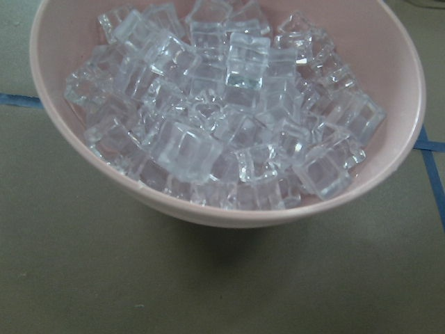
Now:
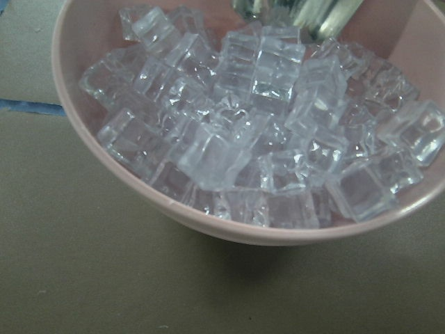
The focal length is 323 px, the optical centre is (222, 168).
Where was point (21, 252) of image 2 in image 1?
[1, 239]
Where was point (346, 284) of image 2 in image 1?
[311, 266]
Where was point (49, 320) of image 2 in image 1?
[29, 302]
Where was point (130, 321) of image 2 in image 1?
[107, 301]
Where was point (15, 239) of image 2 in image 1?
out of view
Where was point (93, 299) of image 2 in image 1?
[72, 282]
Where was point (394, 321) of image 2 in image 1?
[354, 298]
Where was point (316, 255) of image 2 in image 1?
[283, 239]
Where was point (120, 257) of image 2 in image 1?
[98, 242]
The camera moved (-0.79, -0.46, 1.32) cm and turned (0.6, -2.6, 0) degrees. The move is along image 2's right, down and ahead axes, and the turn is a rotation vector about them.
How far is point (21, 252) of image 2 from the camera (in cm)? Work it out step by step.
Match in image 1: (1, 239)
Lens distortion: small
Corrected for the turn = (1, 239) rotated by (-0.6, 2.6, 0) degrees = (21, 240)
Parallax in y = 240 − 252 = -12 px
Pixels from centre = 240 − 168 = 72 px
Depth = (focal length × move down − pixels from centre × move ahead) ÷ parallax = (323 × (-0.46) − 72 × 1.32) ÷ (-12) = (-148.58 − 95.04) ÷ (-12) = -243.62 ÷ (-12) = 20.3 cm
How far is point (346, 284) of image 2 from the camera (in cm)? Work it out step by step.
Match in image 1: (311, 266)
Lens distortion: small
Corrected for the turn = (311, 266) rotated by (-0.6, 2.6, 0) degrees = (327, 271)
Parallax in x = 327 − 346 = -19 px
Pixels from centre = 327 − 222 = 105 px
Depth = (focal length × move right − pixels from centre × move ahead) ÷ parallax = (323 × (-0.79) − 105 × 1.32) ÷ (-19) = (-255.17 − 138.6) ÷ (-19) = -393.77 ÷ (-19) = 20.7 cm
